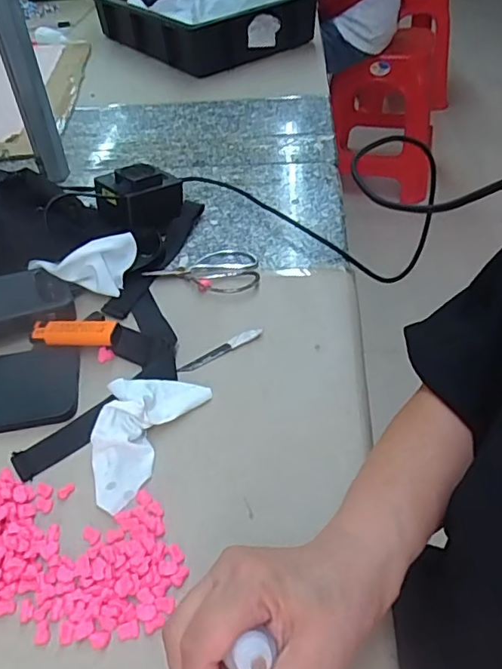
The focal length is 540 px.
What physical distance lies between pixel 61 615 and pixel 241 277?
32.5 centimetres

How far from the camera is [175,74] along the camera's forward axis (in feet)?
3.414

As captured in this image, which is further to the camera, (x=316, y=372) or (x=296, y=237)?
(x=296, y=237)

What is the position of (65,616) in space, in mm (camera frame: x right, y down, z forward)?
(-109, 165, 314)

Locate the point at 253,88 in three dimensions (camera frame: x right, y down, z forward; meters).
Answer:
(0.004, -0.485, 1.049)

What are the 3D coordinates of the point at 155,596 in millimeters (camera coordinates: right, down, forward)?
(-57, 155, 320)

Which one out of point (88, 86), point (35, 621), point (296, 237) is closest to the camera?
point (35, 621)

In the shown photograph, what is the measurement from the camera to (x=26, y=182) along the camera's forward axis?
0.593 meters

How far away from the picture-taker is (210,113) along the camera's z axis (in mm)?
860

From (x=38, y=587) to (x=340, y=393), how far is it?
0.824ft

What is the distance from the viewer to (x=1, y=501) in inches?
14.08

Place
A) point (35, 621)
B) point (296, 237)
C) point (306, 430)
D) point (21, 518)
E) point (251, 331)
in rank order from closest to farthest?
point (35, 621) → point (21, 518) → point (306, 430) → point (251, 331) → point (296, 237)

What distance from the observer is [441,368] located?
1.215 ft

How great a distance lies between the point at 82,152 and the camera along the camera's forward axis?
786mm

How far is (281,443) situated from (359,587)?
14.3cm

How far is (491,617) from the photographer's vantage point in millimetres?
252

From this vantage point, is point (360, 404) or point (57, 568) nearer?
point (57, 568)

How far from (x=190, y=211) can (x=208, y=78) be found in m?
0.512

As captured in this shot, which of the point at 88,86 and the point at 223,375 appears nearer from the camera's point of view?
the point at 223,375

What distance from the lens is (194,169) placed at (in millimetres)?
720

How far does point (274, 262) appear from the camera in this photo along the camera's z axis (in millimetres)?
558

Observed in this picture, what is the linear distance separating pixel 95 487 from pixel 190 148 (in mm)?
555

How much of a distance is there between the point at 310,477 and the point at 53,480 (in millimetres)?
181
